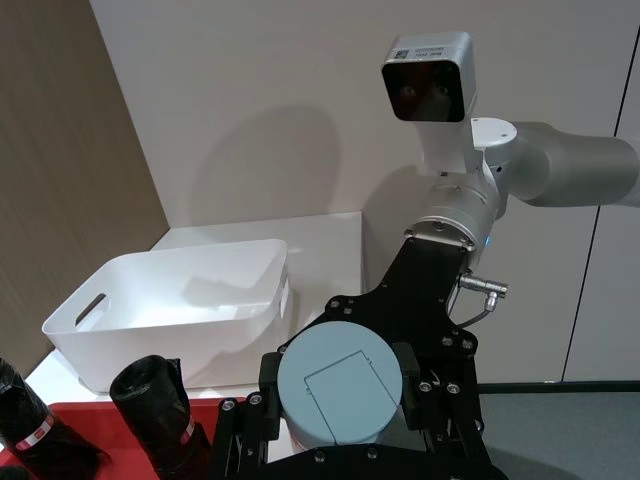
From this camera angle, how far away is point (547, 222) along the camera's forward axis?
93.1 cm

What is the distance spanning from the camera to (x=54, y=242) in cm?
64.8

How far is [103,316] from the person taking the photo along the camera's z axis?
0.592 metres

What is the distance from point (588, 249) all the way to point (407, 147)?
53.4 centimetres

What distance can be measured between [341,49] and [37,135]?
0.553 m

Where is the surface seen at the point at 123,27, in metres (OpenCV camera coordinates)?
(-0.391, -0.410, 0.769)

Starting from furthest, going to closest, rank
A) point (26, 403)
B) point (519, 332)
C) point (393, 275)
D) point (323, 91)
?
point (519, 332)
point (323, 91)
point (26, 403)
point (393, 275)

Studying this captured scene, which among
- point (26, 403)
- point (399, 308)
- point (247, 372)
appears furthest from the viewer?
point (247, 372)

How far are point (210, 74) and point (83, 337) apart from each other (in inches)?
22.29

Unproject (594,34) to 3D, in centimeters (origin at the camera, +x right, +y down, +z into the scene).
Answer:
(50.9, -37.6, 73.0)

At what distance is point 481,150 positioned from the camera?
0.314 meters

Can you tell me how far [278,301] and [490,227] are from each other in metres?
0.301

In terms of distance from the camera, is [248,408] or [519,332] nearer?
[248,408]

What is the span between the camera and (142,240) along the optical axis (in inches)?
34.65

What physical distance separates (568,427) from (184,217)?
3.971 feet

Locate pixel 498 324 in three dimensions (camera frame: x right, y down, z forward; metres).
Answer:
(0.489, 0.246, 1.087)

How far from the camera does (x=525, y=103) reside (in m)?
0.797

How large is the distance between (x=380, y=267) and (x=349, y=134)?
0.350m

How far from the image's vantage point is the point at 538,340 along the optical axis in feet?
3.637

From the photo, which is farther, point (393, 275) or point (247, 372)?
point (247, 372)

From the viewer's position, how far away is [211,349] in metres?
0.474

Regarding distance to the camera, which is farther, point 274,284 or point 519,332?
point 519,332

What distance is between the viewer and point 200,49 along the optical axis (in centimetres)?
78.1
